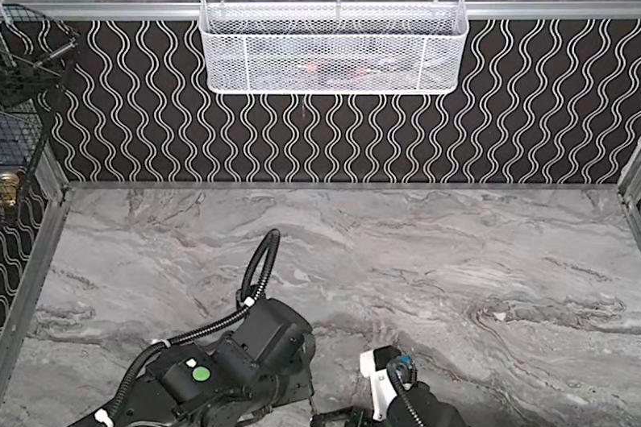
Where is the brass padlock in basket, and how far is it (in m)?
(6, 182), 0.821 m
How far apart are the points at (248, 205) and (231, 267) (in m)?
0.16
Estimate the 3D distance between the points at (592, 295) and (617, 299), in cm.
4.3
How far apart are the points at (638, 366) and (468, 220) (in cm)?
38.8
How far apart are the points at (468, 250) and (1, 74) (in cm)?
84.9
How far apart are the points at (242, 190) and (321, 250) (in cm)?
22.1
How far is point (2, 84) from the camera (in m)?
0.95
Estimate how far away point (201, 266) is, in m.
1.10
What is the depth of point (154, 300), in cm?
105.8
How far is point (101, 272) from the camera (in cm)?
108.8
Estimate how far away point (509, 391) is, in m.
0.95
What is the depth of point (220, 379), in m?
0.55
